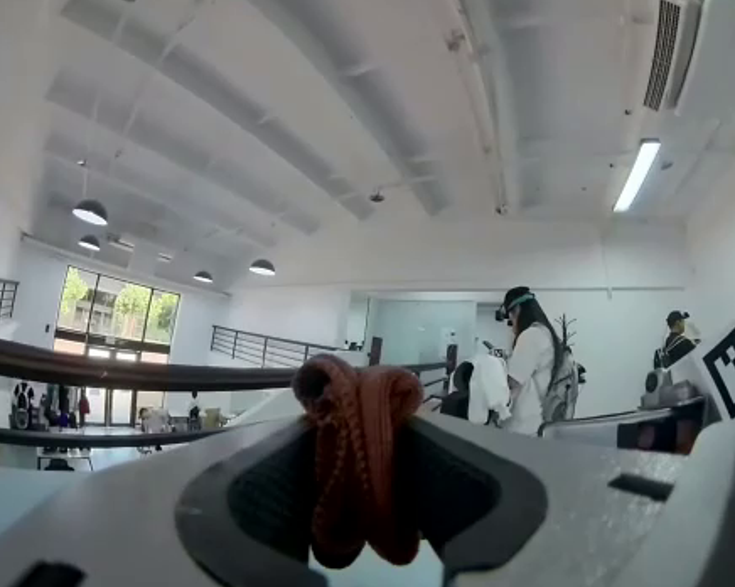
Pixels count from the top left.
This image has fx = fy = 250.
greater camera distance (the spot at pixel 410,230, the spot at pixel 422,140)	The spot at pixel 410,230
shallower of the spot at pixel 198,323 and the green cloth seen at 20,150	Green cloth not visible
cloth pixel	359,451
